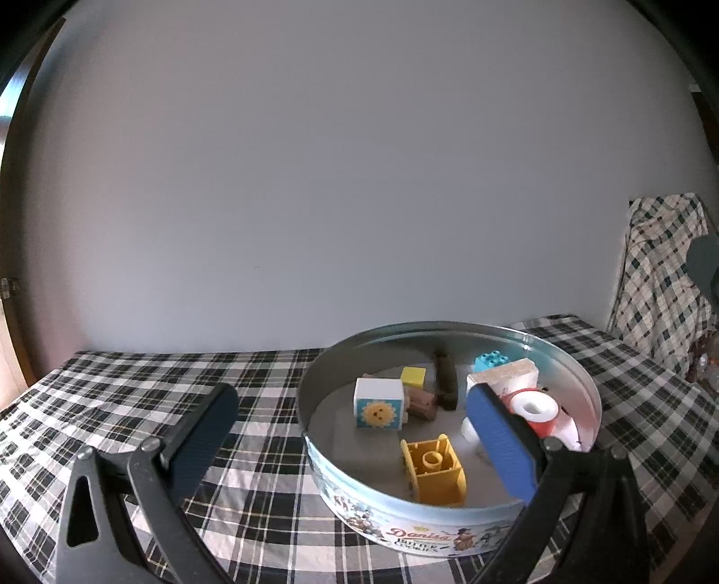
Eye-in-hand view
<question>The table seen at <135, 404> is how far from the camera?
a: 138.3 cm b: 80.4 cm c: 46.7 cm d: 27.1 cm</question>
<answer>d</answer>
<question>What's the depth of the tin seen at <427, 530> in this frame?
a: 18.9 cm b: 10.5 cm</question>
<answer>b</answer>
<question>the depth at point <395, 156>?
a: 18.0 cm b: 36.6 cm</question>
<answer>b</answer>
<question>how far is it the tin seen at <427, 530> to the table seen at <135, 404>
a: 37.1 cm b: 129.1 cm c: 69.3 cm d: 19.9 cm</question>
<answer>a</answer>
